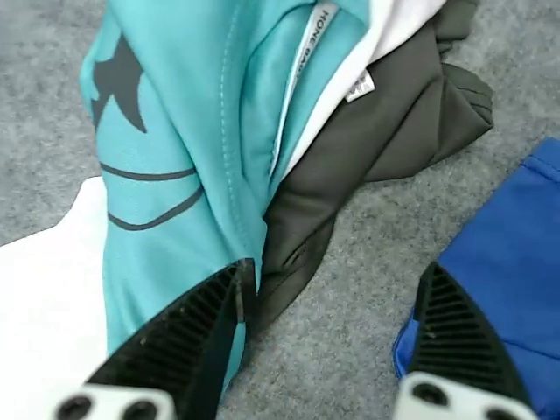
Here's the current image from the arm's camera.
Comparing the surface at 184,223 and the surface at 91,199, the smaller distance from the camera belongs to the surface at 184,223.
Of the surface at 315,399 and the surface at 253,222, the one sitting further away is the surface at 315,399.
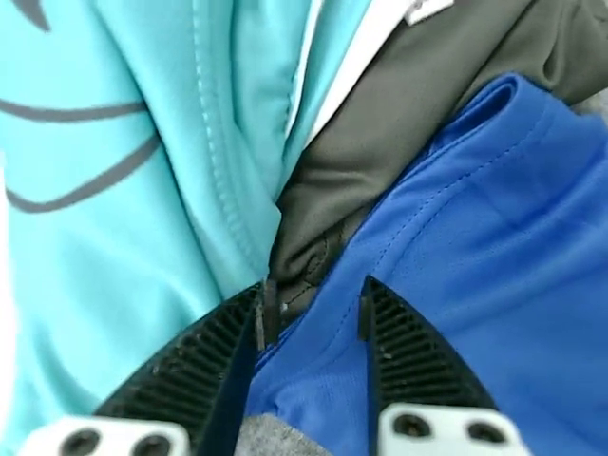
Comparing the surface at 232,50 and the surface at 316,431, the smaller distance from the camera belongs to the surface at 232,50.
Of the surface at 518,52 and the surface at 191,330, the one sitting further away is the surface at 518,52.
